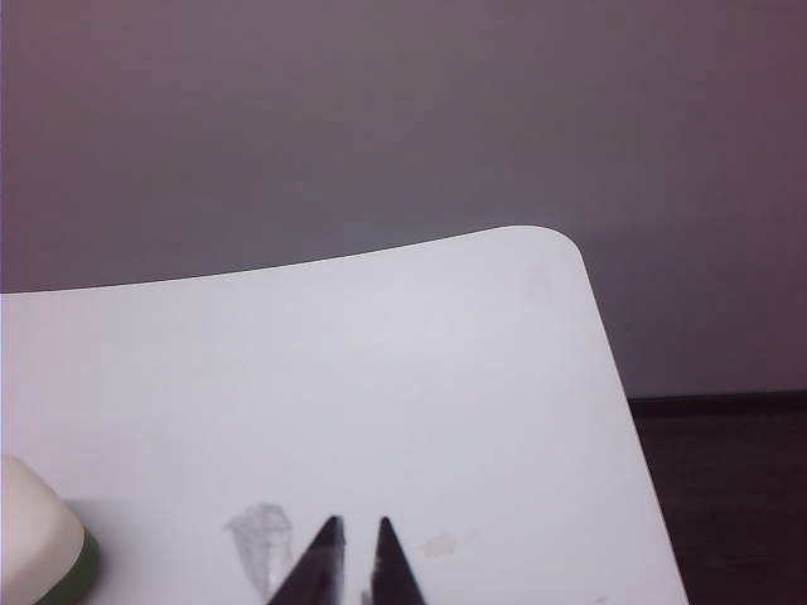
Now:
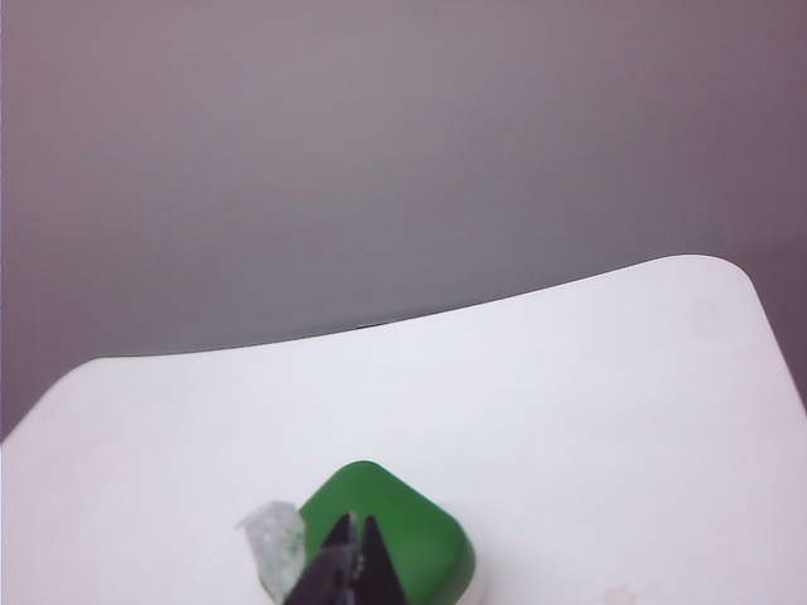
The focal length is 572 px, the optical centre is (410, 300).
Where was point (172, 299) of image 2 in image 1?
out of view
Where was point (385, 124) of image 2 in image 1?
[236, 60]
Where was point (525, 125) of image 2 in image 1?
[386, 85]
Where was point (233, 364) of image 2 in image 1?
[32, 311]
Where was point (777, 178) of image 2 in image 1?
[608, 169]
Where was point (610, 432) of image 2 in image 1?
[444, 388]
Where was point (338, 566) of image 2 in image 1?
on the gripper
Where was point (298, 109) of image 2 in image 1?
[134, 28]
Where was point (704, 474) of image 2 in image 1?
[525, 426]
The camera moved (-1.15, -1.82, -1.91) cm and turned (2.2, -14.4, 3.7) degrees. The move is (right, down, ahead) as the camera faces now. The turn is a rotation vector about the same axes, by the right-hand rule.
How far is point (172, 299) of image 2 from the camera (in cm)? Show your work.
Same point in image 1: out of view, so can't triangulate
Depth by eye ≈ 100.5 cm
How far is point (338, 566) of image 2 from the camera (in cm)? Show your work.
Same point in image 1: it moves with the camera, so can't triangulate
Depth by eye ≈ 8.2 cm
